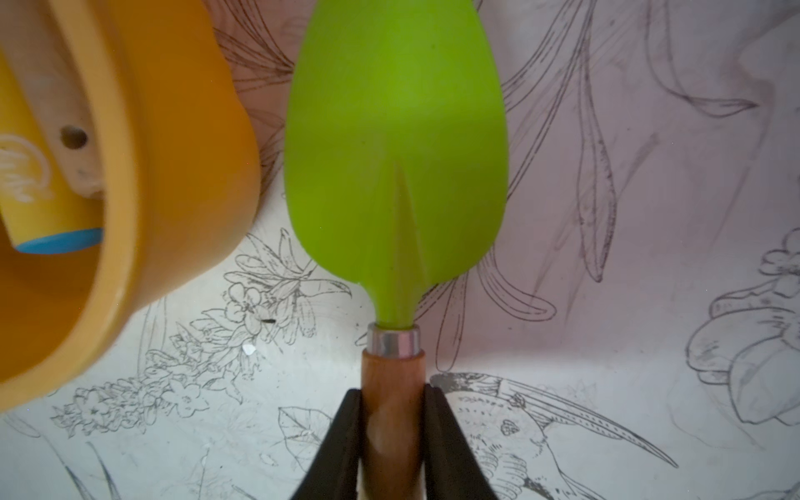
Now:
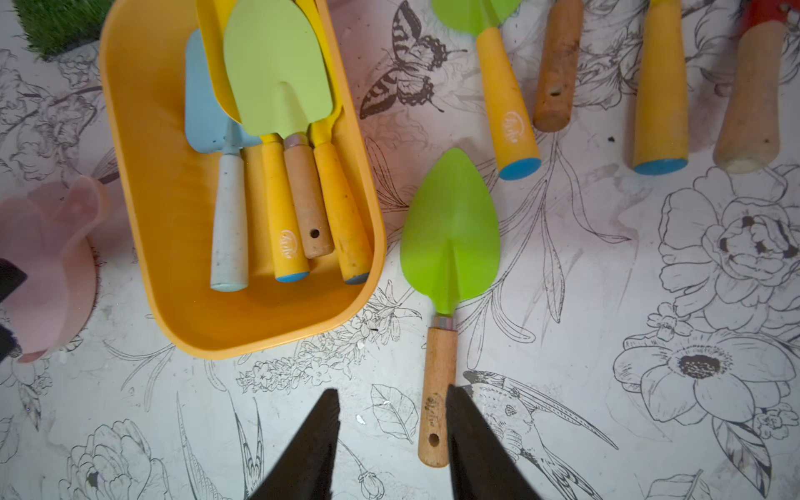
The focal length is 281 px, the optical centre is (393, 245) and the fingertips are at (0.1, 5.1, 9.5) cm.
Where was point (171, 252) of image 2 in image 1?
out of view
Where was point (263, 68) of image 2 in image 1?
out of view
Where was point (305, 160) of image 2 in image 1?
out of view
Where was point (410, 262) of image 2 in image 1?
[308, 208]
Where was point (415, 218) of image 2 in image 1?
[306, 102]
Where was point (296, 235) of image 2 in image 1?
[38, 144]
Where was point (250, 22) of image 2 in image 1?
out of view
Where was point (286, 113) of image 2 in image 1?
out of view
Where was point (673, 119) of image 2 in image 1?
out of view
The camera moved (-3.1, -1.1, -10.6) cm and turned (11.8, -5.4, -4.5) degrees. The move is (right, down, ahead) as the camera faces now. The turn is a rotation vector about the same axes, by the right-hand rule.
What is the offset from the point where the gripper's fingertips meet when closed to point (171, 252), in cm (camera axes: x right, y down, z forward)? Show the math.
Match in image 1: out of view, so can't triangulate
Estimated depth ≈ 20.1 cm
Right of the camera = (x - centre x) · depth / focal length = (171 - 393) · 20.1 / 281 = -15.9 cm
Down from the camera = (y - centre y) · depth / focal length = (252 - 245) · 20.1 / 281 = 0.5 cm
From the fingertips = (right, down, depth) - fingertips = (-15.9, 0.5, 20.1) - (0.1, 5.1, 9.5) = (-16.0, -4.6, 10.6) cm
Between the fingers? no
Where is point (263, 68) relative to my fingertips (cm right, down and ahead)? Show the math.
Match in image 1: out of view, so can't triangulate
Estimated depth ≈ 20.9 cm
Right of the camera ≈ -9.7 cm
Down from the camera ≈ -12.3 cm
From the fingertips = (right, down, depth) - fingertips = (-9.7, -12.3, 20.9) - (0.1, 5.1, 9.5) = (-9.8, -17.4, 11.4) cm
Between the fingers? no
